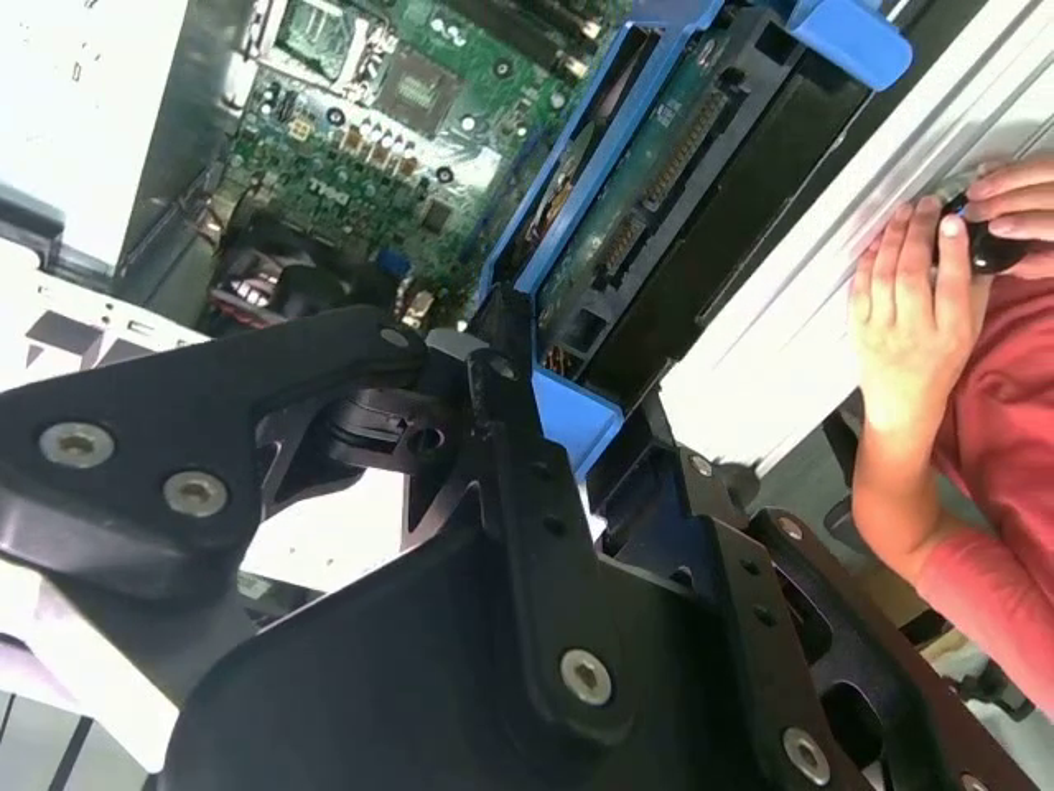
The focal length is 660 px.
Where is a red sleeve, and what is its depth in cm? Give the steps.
Position in the image: (975, 580)
Edge pixels: (980, 645), (1038, 585)
Apparent size = √((1038 − 980)² + (645 − 585)²) = 83 px
Real size ≈ 8.3 cm
Depth = focal length × real size ÷ apparent size = 660 × 8.3 ÷ 83 = 66.0 cm
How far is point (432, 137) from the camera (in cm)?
41.0
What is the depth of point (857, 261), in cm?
51.3
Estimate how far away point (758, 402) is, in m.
0.595
